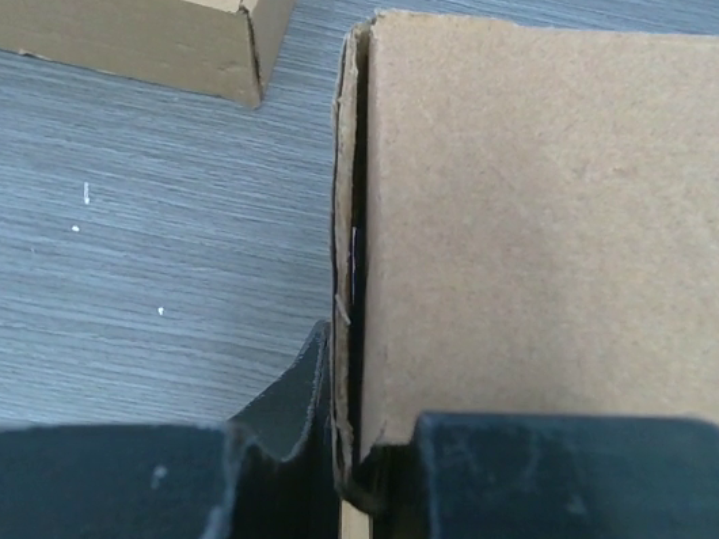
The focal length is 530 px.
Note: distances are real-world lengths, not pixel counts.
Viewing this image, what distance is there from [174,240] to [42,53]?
0.12 meters

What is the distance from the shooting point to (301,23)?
28.4 centimetres

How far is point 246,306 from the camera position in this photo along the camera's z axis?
23.9 cm

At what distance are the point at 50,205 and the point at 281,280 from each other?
0.11 metres

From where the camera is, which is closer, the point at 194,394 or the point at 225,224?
the point at 194,394

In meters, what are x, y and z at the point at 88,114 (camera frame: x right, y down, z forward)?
(-0.131, -0.075, 0.258)

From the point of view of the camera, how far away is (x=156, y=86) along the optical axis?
0.872ft

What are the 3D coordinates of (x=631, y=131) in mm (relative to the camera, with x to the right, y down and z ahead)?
(34, -17, 66)

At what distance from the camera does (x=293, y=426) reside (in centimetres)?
7.9

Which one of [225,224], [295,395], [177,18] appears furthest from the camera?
[225,224]

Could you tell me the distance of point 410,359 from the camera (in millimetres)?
51

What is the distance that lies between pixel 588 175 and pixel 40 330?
23.6cm

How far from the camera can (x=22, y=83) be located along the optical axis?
0.26 meters

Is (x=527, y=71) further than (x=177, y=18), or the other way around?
(x=177, y=18)

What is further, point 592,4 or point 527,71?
point 592,4

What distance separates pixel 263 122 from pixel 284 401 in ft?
0.66

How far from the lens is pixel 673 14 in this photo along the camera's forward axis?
0.31 metres

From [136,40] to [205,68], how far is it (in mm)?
31

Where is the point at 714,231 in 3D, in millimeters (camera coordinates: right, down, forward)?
(41, -4, 60)

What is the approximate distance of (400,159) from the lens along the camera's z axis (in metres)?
0.06

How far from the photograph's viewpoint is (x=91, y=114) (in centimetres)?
25.8

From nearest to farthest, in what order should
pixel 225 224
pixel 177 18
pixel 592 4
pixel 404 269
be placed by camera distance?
pixel 404 269 → pixel 177 18 → pixel 225 224 → pixel 592 4

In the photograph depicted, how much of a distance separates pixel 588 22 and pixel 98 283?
294 mm
